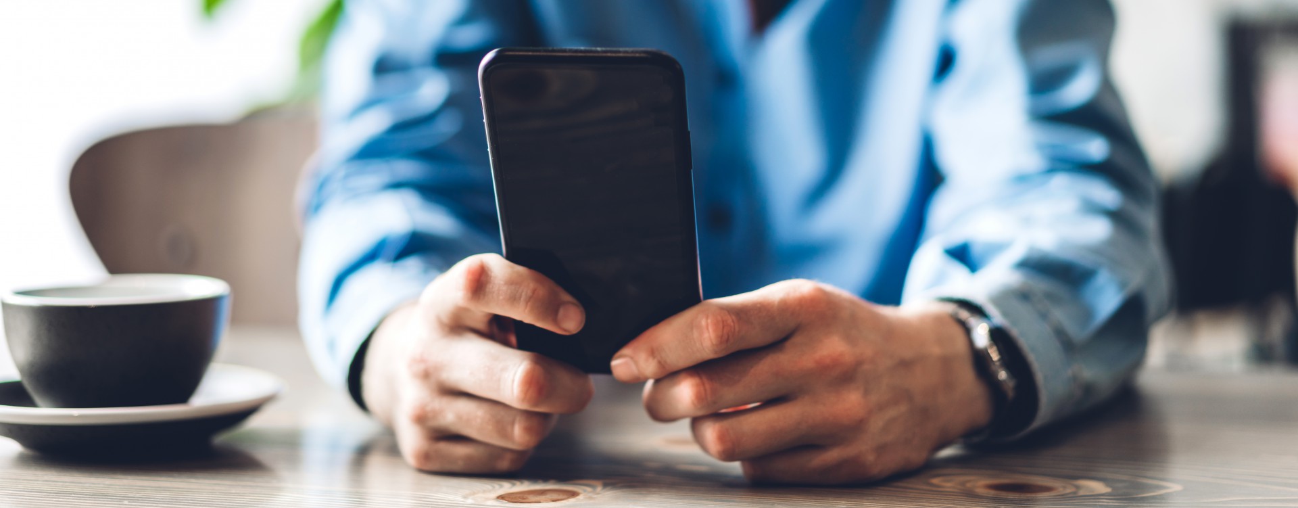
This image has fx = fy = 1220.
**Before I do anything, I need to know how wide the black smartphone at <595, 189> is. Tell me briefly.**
Just about 81mm.

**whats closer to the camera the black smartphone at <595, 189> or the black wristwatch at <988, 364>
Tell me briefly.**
That would be the black smartphone.

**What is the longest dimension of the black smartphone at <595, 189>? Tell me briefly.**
Roughly 133mm.

